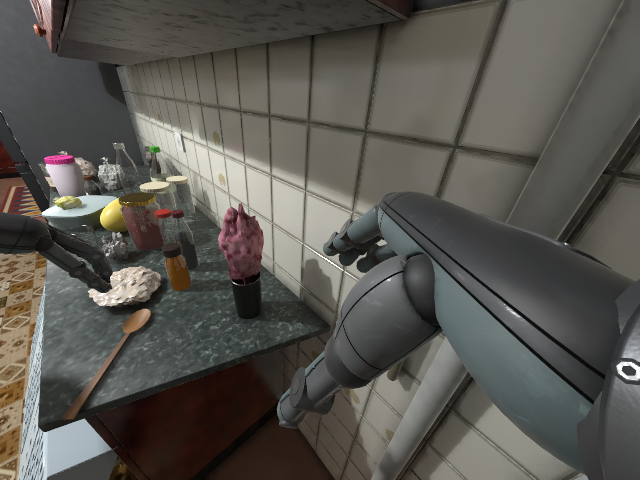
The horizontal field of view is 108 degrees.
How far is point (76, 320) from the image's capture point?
2.061ft

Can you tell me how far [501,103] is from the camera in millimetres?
275

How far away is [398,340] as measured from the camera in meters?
0.086

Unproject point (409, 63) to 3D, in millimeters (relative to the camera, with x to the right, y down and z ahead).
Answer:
(126, -248, 332)

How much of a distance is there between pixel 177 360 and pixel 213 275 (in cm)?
31.5

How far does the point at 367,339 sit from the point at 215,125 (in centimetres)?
95.2

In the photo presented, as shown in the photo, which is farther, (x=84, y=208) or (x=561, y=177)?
(x=84, y=208)

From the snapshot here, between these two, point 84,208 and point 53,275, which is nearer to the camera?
point 53,275

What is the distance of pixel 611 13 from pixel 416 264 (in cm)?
32.5

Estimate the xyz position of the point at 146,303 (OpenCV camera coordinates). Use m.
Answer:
(-0.512, 0.188, 0.695)

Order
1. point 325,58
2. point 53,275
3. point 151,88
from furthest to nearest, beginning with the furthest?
1. point 151,88
2. point 53,275
3. point 325,58

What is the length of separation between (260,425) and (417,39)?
1511mm

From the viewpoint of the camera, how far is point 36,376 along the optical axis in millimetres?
985

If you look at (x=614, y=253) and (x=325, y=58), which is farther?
(x=325, y=58)

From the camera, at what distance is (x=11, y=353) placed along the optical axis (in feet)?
4.552

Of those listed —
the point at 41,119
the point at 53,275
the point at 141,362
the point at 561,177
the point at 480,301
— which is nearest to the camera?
the point at 480,301

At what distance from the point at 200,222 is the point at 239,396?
78.4cm

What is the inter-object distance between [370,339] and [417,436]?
0.562 m

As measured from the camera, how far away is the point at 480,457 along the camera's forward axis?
17.43 inches

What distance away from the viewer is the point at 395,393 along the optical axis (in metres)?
0.565

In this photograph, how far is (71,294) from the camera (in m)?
0.703

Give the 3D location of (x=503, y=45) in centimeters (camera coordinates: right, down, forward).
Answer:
(20.2, -21.4, 26.0)

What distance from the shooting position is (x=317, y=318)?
0.695 meters
